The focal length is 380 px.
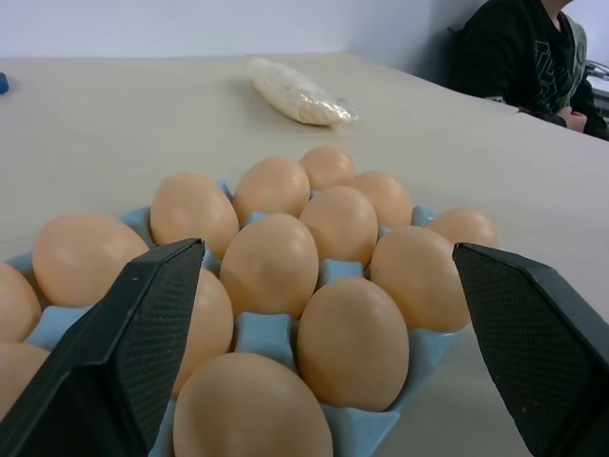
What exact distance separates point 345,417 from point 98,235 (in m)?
0.111

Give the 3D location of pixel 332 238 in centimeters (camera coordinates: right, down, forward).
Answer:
(1.5, 0.4, 17.6)

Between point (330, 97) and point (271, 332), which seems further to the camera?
point (330, 97)

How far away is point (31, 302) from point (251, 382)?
8.7 centimetres

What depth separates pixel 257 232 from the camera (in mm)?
162

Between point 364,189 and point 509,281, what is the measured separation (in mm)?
152

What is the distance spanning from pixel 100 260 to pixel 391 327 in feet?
0.361

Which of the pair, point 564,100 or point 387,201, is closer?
point 387,201

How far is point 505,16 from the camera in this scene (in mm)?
838

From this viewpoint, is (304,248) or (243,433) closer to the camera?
(243,433)

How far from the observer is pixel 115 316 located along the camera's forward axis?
0.061 metres

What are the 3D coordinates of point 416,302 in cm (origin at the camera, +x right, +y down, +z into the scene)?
(4.7, 3.0, 15.2)

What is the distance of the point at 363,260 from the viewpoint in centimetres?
17.9

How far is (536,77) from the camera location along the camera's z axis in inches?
34.51

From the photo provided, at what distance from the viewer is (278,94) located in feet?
1.395

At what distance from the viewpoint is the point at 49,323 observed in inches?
5.06

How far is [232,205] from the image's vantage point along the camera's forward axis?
0.677 ft

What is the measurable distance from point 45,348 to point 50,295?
0.082ft

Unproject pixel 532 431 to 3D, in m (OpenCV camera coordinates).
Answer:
(0.044, 0.038, 0.069)

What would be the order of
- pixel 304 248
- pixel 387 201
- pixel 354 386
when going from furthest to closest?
pixel 387 201, pixel 304 248, pixel 354 386

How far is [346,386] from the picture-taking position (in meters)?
0.123

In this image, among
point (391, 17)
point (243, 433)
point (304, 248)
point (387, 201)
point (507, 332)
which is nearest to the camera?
point (507, 332)

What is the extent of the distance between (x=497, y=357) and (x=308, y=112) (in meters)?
0.358
